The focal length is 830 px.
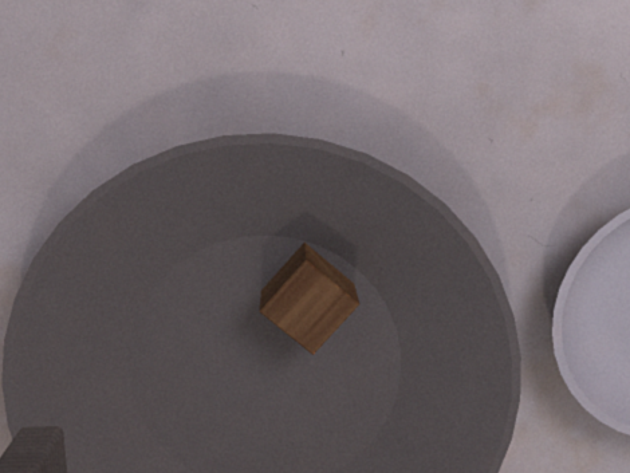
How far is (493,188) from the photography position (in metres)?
0.277

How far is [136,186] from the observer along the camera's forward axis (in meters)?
0.252

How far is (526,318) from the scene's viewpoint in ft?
0.949

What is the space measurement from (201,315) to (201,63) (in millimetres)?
84

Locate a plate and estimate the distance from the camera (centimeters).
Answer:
(235,391), 28.8 centimeters

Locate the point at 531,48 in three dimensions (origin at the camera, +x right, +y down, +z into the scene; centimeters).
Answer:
(6.9, -6.0, 26.7)

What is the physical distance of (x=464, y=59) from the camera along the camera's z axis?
10.50 inches

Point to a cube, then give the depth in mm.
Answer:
(308, 299), 257 mm

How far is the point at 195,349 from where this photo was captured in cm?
28.4

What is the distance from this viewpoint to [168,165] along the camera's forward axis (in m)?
0.249

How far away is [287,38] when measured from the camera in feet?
0.863

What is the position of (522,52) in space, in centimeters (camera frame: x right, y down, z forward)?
(6.6, -5.9, 26.7)

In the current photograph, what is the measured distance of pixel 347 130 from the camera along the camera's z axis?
27.1 centimetres
